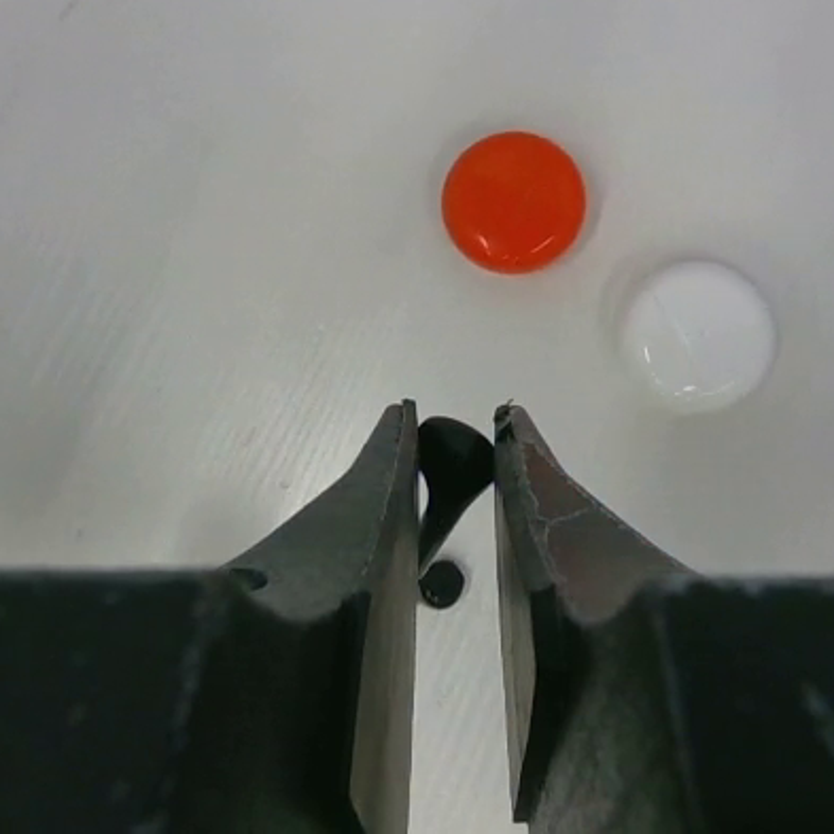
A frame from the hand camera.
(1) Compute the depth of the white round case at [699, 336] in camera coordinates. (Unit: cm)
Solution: 26.4 cm
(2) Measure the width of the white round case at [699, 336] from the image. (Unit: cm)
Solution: 4.6 cm
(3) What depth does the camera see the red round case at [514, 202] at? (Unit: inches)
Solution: 10.9 in
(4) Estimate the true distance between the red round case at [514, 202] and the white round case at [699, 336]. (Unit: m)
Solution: 0.074 m
